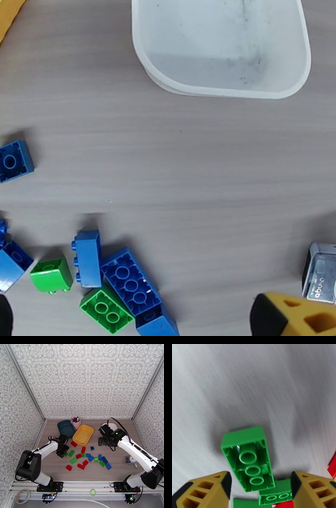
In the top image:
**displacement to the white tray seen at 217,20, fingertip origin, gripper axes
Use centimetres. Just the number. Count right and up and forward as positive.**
8.3, 9.5, 25.9

